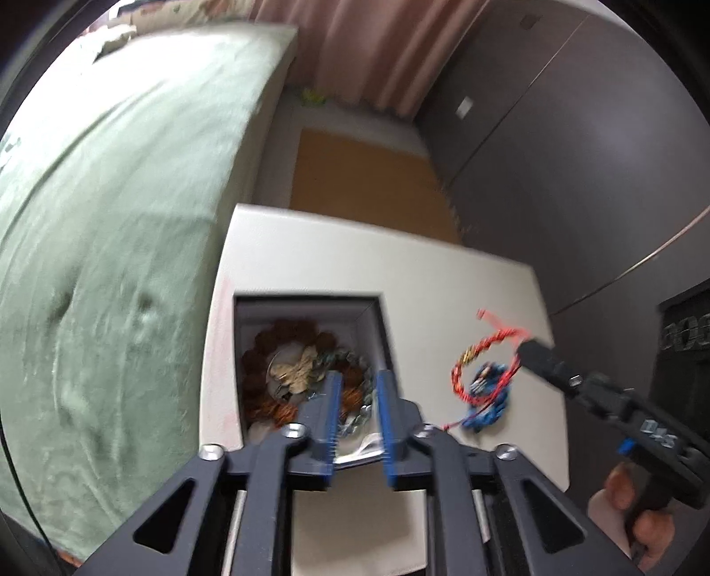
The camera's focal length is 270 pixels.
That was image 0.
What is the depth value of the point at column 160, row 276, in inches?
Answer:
7.8 in
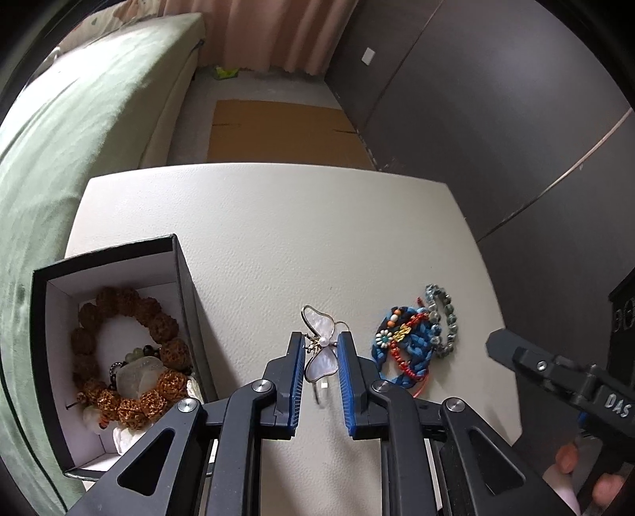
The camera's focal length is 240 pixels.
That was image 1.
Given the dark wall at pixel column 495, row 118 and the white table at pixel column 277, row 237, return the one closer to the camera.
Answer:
the white table
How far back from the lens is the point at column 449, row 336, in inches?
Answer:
7.5 in
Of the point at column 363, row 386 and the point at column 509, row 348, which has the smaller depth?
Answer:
the point at column 363, row 386
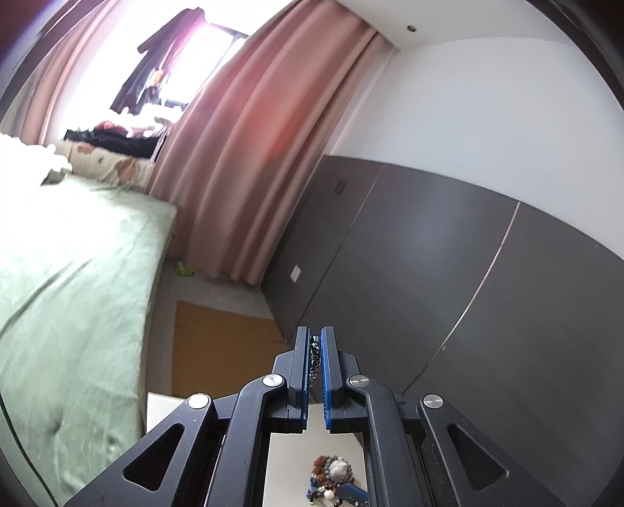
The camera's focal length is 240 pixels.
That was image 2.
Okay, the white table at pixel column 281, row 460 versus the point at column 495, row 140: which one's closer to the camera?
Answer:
the white table at pixel column 281, row 460
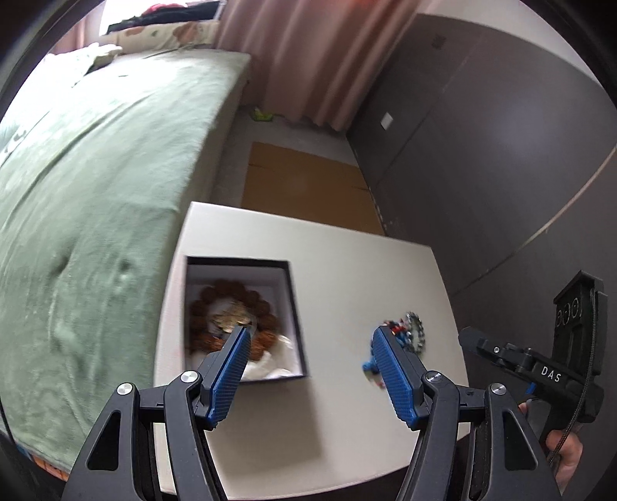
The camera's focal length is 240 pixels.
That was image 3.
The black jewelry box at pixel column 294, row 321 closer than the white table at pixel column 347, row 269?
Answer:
yes
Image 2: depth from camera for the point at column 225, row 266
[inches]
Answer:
65.9 in
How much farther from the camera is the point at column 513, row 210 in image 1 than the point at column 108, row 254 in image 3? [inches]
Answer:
9.0 in
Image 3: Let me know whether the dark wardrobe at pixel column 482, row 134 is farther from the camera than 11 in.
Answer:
yes
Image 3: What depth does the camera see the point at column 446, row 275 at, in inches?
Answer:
29.5 in
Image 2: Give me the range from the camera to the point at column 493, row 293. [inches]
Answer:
22.9 in
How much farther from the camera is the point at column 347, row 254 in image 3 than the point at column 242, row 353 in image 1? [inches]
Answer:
8.1 in
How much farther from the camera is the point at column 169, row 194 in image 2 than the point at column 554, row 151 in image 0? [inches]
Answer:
29.7 in
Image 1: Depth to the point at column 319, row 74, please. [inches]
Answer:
45.5 in
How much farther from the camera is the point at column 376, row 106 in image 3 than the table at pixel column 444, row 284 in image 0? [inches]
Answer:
36.1 in
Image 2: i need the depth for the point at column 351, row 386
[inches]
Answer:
2.9 in
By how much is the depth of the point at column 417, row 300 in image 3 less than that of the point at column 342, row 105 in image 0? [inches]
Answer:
35.6 in
